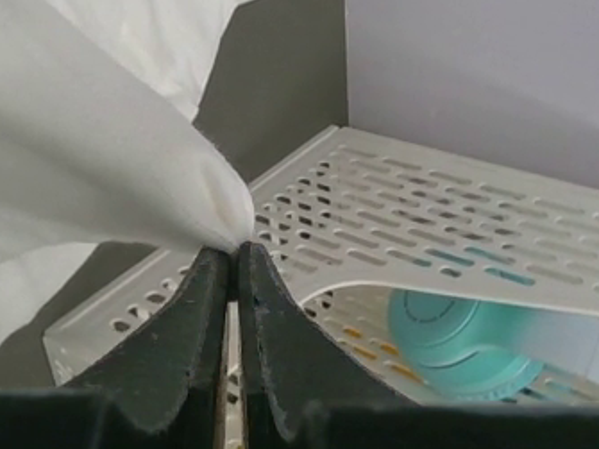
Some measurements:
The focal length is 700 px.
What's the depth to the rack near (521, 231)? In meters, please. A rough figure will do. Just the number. 0.39
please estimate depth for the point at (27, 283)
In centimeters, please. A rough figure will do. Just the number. 29
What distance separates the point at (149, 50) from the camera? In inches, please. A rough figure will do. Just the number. 13
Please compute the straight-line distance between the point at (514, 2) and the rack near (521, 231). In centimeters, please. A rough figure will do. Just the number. 13
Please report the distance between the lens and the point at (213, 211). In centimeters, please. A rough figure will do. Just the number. 14
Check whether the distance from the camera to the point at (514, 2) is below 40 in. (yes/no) yes
